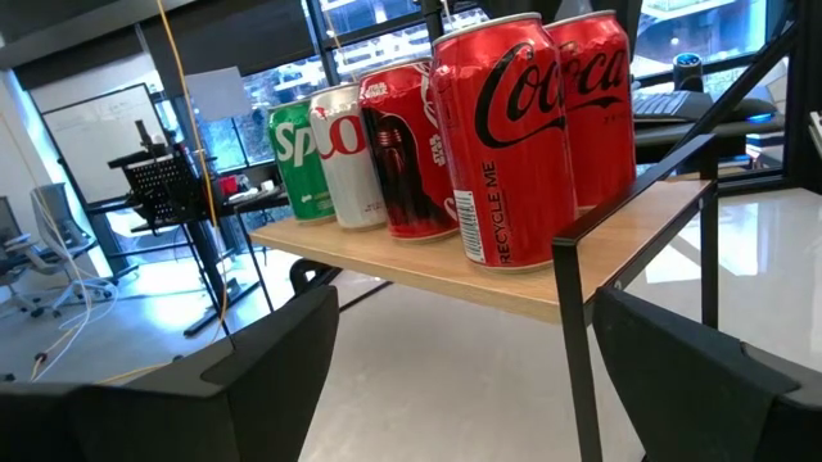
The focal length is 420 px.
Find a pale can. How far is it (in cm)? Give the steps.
Position in the image: (347, 154)
Edge pixels: (330, 88), (362, 229)
Size in the image = √((362 - 330)² + (229 - 88)²) = 145 px
Real size ≈ 11.9 cm
Distance from the camera = focal length × real size / size in the image = 420 × 11.9 / 145 = 34.5 cm
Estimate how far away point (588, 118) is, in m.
0.217
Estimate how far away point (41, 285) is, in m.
3.760
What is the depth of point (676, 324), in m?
0.079
